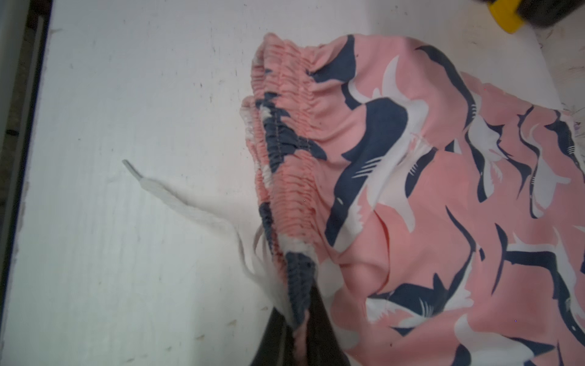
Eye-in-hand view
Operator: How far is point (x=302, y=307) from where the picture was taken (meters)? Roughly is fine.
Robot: 0.07 meters
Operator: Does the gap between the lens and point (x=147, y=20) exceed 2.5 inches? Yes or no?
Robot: Yes
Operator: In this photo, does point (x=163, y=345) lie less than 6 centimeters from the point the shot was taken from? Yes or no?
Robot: No
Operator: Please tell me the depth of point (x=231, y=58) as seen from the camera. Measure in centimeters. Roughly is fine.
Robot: 15 centimeters
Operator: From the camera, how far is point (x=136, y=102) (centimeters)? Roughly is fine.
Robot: 12 centimeters
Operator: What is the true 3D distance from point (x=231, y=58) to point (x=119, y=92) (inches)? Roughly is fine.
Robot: 3 inches
